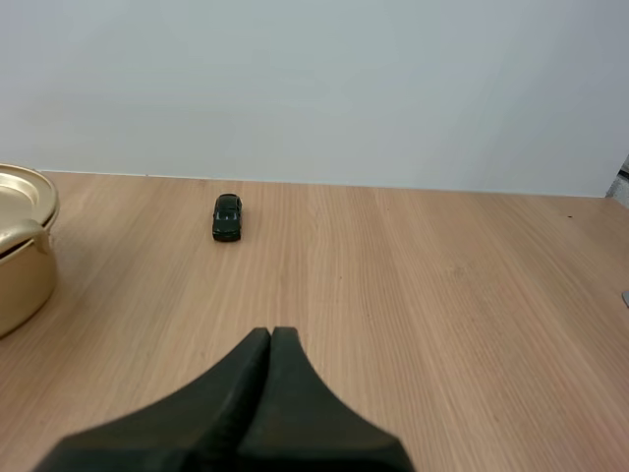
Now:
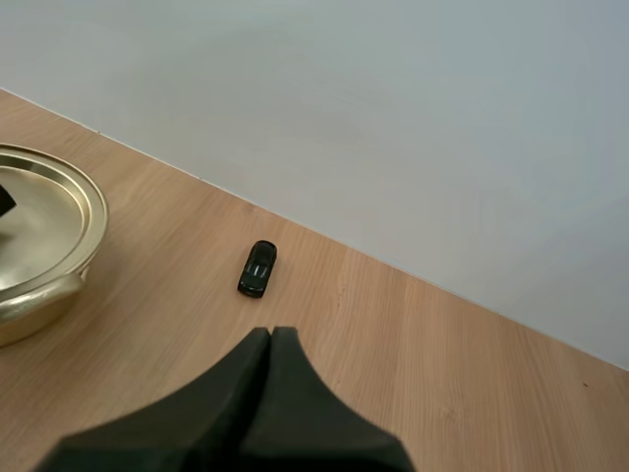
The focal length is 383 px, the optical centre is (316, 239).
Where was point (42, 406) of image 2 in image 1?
[50, 376]
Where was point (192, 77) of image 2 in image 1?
[101, 72]
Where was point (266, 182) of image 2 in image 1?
[209, 150]
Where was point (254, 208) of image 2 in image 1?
[207, 182]
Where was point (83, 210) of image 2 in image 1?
[30, 195]
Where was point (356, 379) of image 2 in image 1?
[356, 270]
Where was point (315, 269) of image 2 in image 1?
[284, 207]
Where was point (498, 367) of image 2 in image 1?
[486, 226]
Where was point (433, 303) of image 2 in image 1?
[405, 200]
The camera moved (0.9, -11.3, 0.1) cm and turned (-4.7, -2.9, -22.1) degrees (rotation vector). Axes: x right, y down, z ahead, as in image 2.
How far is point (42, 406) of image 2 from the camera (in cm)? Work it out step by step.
In image 1: (50, 376)
Lens distortion: small
Corrected for the turn = (50, 376) rotated by (4.7, 2.9, 22.1) degrees = (57, 238)
Disparity in y = 238 - 406 = -168 px
Pixels from centre = 238 - 239 = -1 px
Depth = (focal length * move down - pixels from centre * move ahead) / disparity = (383 * (-11.3) - (-1) * 0.1) / (-168) = (-4327.9 - (-0.1)) / (-168) = -4327.8 / (-168) = 25.8 cm
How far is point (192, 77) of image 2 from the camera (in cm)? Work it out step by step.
In image 1: (101, 72)
Lens distortion: small
Corrected for the turn = (101, 72) rotated by (4.7, 2.9, 22.1) degrees = (201, -30)
Disparity in y = -30 - 77 = -107 px
Pixels from centre = -30 - 239 = -269 px
Depth = (focal length * move down - pixels from centre * move ahead) / disparity = (383 * (-11.3) - (-269) * 0.1) / (-107) = (-4327.9 - (-26.9)) / (-107) = -4301 / (-107) = 40.2 cm
